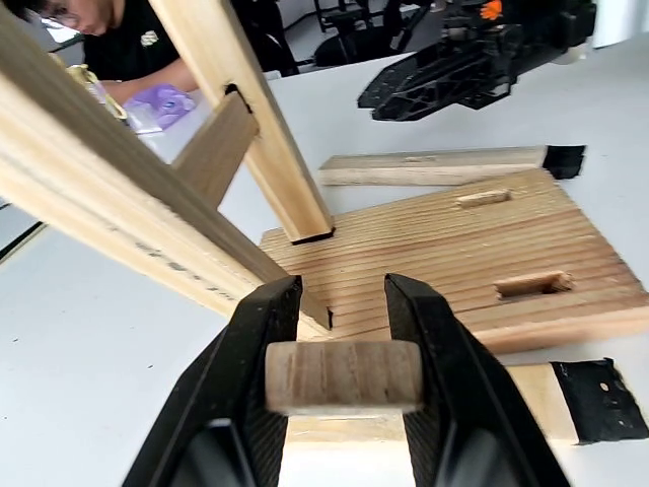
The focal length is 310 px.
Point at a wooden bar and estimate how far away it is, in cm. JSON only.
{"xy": [75, 167], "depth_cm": 8.3}
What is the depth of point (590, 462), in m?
0.13
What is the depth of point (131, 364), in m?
0.23
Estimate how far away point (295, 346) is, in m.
0.06
